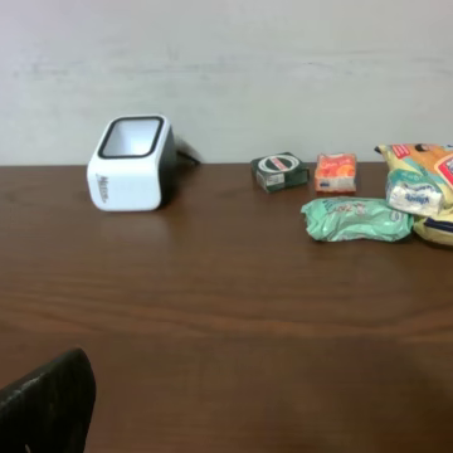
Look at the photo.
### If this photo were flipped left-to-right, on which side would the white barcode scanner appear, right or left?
right

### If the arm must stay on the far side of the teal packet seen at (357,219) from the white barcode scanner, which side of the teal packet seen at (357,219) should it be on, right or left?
right

